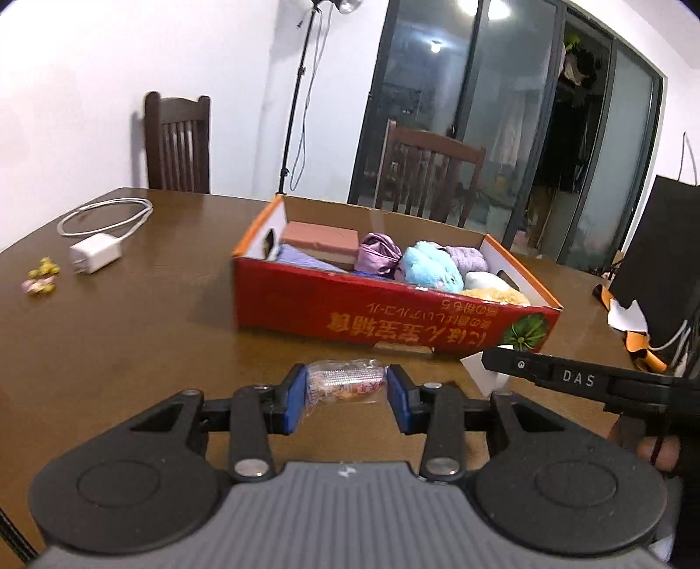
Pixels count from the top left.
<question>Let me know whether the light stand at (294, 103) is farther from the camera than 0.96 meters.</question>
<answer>yes</answer>
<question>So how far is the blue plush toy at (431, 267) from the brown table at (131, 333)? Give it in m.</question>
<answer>Around 0.320 meters, point to point.</answer>
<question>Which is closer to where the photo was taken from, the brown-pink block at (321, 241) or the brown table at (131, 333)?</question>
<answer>The brown table, by the look of it.</answer>
